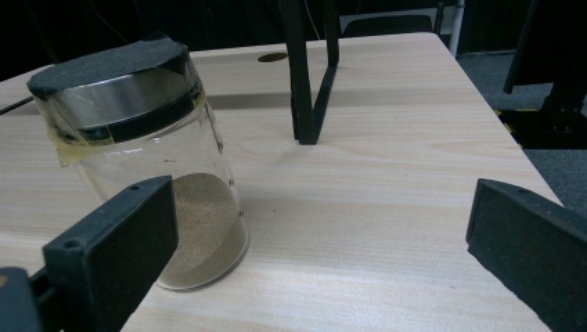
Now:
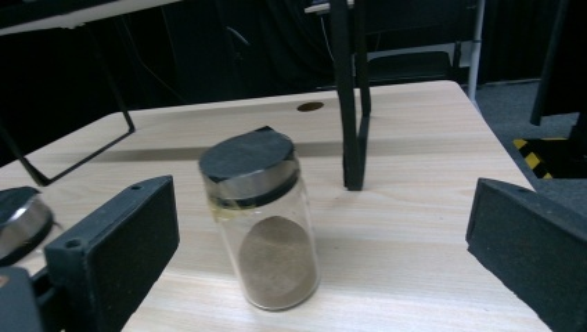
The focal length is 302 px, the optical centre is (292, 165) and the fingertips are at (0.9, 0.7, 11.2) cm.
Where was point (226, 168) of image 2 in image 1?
[66, 78]
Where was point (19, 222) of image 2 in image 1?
out of view
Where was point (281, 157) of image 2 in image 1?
[157, 63]
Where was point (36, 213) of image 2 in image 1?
out of view
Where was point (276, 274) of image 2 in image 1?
[183, 243]
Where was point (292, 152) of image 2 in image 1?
[182, 62]
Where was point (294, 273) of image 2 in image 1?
[206, 241]
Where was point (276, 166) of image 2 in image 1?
[143, 77]
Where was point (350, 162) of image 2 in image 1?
[301, 109]
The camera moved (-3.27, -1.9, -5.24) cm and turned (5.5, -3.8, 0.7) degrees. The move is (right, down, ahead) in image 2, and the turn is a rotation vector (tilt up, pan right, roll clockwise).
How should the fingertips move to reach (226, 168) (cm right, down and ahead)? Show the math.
Match in image 1: (66, 78)
Lens distortion: small
Corrected for the turn = (66, 78) rotated by (-5.5, 3.8, -0.7) degrees = (99, 114)
Shift in x = 99 - 226 = -127 px
Pixels from centre = 99 - 292 = -193 px
Depth = (focal length × move right - pixels from centre × move ahead) / shift = (302 × (-3.27) - (-193) × (-5.24)) / (-127) = (-987.54 - 1011.32) / (-127) = -1998.86 / (-127) = 15.7 cm
Right of the camera = (x - centre x) × depth / focal length = (226 - 292) × 15.7 / 302 = -3.4 cm
Down from the camera = (y - centre y) × depth / focal length = (168 - 165) × 15.7 / 302 = 0.2 cm
Offset = (right, down, depth) - fingertips = (-3.4, 0.2, 15.7) - (0.9, 0.7, 11.2) = (-4.3, -0.5, 4.5) cm
Would the fingertips close on that exact spot? no
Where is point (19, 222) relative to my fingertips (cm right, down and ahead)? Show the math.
Match in image 1: out of view, so can't triangulate
Depth by eye ≈ 15.3 cm
Right of the camera ≈ -14.0 cm
Down from the camera ≈ 2.9 cm
Offset = (right, down, depth) - fingertips = (-14.0, 2.9, 15.3) - (0.9, 0.7, 11.2) = (-14.9, 2.2, 4.1) cm
Would the fingertips close on that exact spot? no
